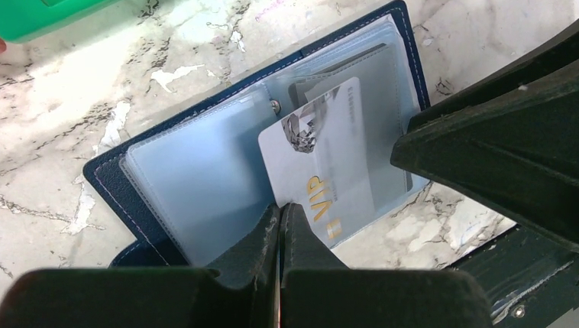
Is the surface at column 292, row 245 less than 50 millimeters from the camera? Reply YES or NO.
NO
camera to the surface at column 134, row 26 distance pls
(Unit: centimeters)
roughly 13.0 centimeters
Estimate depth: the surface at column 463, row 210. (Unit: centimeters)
roughly 21.7 centimeters
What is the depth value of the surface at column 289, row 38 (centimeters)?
roughly 15.0 centimeters
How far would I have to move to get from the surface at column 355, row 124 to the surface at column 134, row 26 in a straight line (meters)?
roughly 0.102 meters
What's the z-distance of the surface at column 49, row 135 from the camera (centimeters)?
roughly 13.0 centimeters
